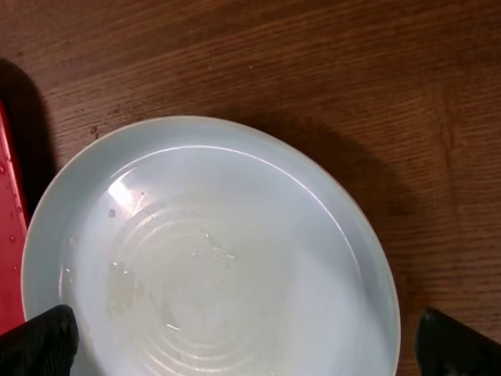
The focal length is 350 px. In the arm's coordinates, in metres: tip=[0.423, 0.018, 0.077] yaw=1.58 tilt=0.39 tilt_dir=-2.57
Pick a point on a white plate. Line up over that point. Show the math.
White plate: at (203, 248)
Where the gripper would land: (280, 251)
Error right in the picture ~ -0.039 m
Error up in the picture ~ -0.002 m
Picture right, in the arm's axes = (cos(yaw), sin(yaw)) = (cos(1.58), sin(1.58)) = (-0.009, 1.000)
Picture up, in the arm's axes = (-sin(yaw), cos(yaw)) = (-1.000, -0.009)
Move = error right * picture right + error up * picture up = -0.039 * (-0.009, 1.000) + (-0.002) * (-1.000, -0.009) = (0.002, -0.039) m
Target = tip + move = (0.423, 0.018) + (0.002, -0.039) = (0.425, -0.021) m
Length of the move = sqrt(0.002**2 + (-0.039)**2) = 0.039 m
Lined up to begin with (within 0.02 m)? 0.039 >= 0.02, so no
